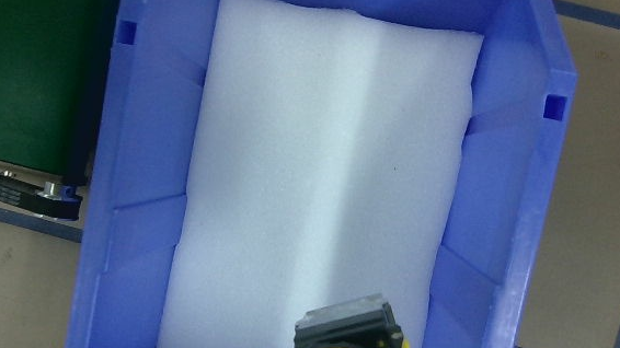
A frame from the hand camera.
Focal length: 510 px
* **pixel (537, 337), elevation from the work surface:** 0.0 cm.
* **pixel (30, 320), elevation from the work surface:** 0.0 cm.
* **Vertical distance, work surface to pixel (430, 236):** 4.2 cm.
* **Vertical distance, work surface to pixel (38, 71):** 7.0 cm.
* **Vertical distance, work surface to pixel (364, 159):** 3.9 cm.
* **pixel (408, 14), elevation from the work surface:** 3.7 cm.
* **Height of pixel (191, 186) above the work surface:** 4.4 cm.
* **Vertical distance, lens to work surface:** 35.3 cm.
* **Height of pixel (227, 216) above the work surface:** 4.1 cm.
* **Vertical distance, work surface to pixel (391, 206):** 4.0 cm.
